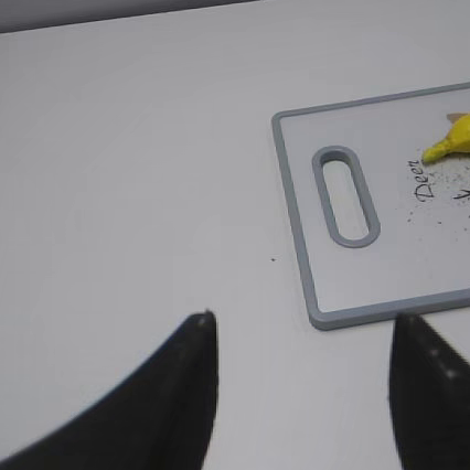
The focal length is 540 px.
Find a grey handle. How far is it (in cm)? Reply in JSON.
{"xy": [331, 153], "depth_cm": 47.8}
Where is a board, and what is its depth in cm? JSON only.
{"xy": [466, 231], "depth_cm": 41.2}
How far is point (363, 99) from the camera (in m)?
0.519
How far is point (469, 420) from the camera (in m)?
0.089
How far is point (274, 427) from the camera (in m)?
0.336
